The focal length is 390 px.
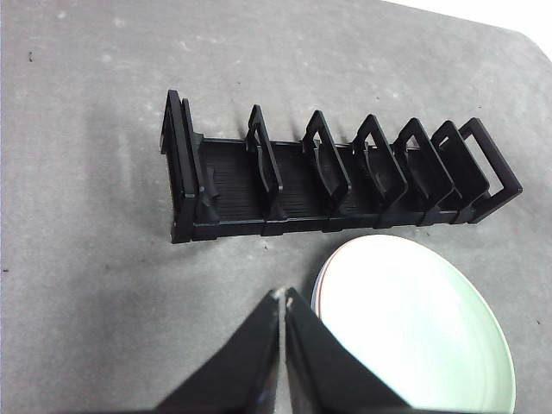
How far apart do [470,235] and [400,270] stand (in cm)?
14.1

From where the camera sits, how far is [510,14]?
3.075 feet

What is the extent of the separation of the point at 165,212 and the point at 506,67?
800mm

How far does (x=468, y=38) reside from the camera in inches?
33.28

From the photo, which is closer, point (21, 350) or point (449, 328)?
point (21, 350)

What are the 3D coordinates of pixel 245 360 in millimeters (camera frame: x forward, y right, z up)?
(82, -8, -32)

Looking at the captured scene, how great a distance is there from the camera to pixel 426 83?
684 mm

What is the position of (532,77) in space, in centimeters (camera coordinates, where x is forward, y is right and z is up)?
(85.3, 54.3, 28.3)

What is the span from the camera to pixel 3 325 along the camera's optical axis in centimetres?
28.5

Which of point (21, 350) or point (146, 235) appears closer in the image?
point (21, 350)

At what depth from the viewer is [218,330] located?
0.336m

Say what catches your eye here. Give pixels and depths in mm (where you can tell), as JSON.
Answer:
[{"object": "rack", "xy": [327, 172]}, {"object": "green plate", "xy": [414, 328], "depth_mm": 405}]

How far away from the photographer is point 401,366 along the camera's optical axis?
374 mm

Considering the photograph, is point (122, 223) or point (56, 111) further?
point (56, 111)

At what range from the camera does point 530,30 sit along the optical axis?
38.28 inches

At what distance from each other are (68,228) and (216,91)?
0.815ft

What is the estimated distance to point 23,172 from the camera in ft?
1.155

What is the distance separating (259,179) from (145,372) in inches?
8.23
